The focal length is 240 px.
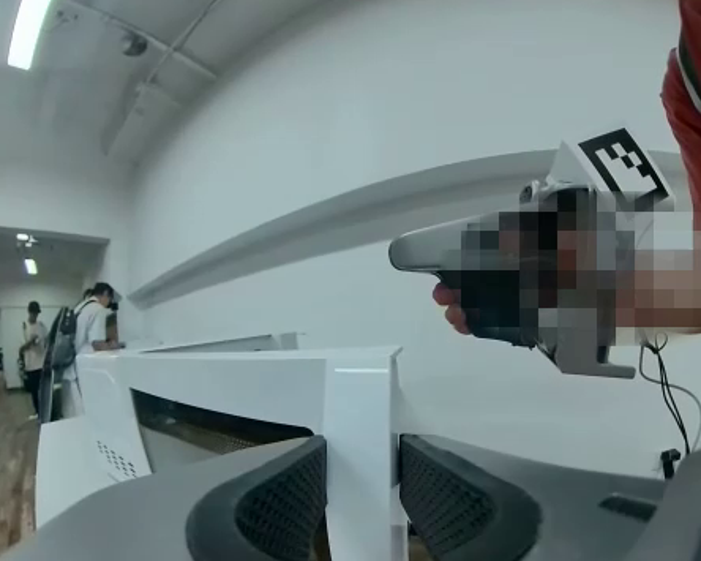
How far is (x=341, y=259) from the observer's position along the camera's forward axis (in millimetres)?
1019

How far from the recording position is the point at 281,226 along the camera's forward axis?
1.08 m

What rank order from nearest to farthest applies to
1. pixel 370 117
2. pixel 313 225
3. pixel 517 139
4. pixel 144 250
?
pixel 517 139 → pixel 370 117 → pixel 313 225 → pixel 144 250

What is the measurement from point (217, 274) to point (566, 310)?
1.64 m

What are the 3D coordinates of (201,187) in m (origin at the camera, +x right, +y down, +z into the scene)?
(-0.918, -0.601, 1.345)

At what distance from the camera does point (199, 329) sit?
1.49 m

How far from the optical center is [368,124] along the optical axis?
0.85 metres

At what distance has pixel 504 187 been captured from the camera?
75.6cm

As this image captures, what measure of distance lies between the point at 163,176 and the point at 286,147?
1.51 meters

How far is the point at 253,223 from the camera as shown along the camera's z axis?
1.05 metres

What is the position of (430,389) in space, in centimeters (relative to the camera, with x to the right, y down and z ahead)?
(30.0, 40.4, 80.2)

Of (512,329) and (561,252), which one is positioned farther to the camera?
(512,329)

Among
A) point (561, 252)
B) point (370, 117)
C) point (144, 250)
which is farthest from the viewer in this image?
point (144, 250)

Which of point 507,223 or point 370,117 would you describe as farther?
point 370,117

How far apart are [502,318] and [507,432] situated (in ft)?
2.88

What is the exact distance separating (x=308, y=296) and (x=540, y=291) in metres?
1.01

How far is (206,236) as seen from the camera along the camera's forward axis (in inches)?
48.95

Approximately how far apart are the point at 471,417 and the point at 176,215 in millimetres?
2071

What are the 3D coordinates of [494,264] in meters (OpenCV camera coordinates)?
(0.084, -0.011, 0.127)

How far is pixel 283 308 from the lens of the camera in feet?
3.74

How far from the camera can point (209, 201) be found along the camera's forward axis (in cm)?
127.5

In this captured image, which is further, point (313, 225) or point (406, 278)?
point (313, 225)

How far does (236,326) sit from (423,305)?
1.05m
